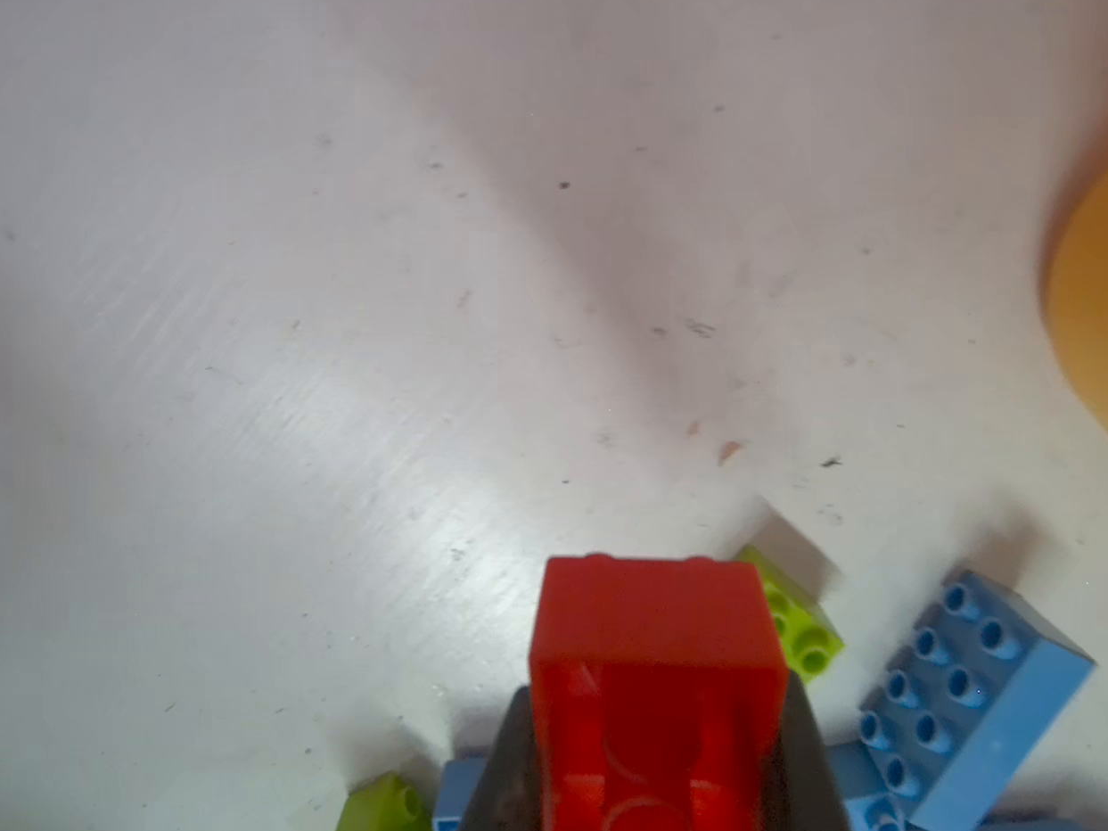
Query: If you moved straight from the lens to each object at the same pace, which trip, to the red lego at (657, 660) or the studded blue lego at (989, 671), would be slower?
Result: The studded blue lego
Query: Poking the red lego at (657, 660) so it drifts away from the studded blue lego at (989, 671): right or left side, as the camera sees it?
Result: Right
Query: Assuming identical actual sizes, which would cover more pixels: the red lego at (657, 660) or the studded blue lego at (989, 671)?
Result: The red lego
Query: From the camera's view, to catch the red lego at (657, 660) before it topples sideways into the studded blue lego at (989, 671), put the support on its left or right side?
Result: Right
